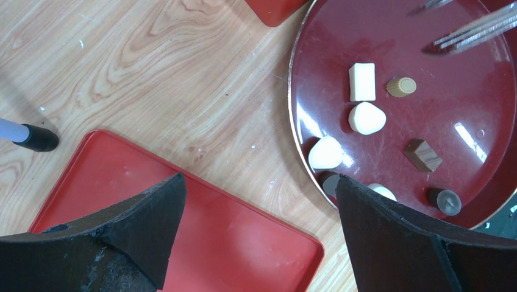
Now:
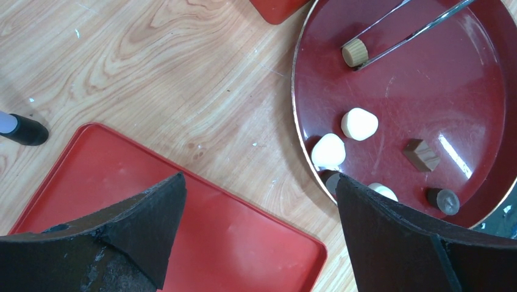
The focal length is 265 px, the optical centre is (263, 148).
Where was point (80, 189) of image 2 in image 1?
[89, 191]
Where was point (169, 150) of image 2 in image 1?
[170, 153]
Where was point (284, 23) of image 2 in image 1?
[282, 25]
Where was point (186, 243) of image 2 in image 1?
[189, 240]
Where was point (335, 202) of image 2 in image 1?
[331, 203]
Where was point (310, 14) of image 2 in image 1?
[309, 13]
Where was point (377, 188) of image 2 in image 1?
[376, 188]
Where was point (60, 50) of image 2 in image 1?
[66, 61]
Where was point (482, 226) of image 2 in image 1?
[486, 226]
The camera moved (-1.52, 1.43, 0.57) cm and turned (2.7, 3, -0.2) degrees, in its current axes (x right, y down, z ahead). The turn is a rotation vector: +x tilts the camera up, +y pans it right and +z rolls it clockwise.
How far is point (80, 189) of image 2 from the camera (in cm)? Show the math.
In image 1: (89, 191)
Lens distortion: small
Corrected for the turn = (89, 191) rotated by (-2.7, -3, 0.2) degrees = (67, 205)
Parallax in y = 205 - 189 = 16 px
Pixels from centre = 205 - 148 = 57 px
Depth = (focal length * move down - pixels from centre * move ahead) / parallax = (265 * 1.43 - 57 * 0.57) / 16 = (378.95 - 32.49) / 16 = 346.46 / 16 = 21.7 cm
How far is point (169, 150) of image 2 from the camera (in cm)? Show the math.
In image 1: (170, 153)
Lens distortion: small
Corrected for the turn = (170, 153) rotated by (-2.7, -3, 0.2) degrees = (154, 165)
Parallax in x = 154 - 169 = -15 px
Pixels from centre = 154 - 263 = -109 px
Depth = (focal length * move right - pixels from centre * move ahead) / parallax = (265 * (-1.52) - (-109) * 0.57) / (-15) = (-402.8 - (-62.13)) / (-15) = -340.67 / (-15) = 22.7 cm
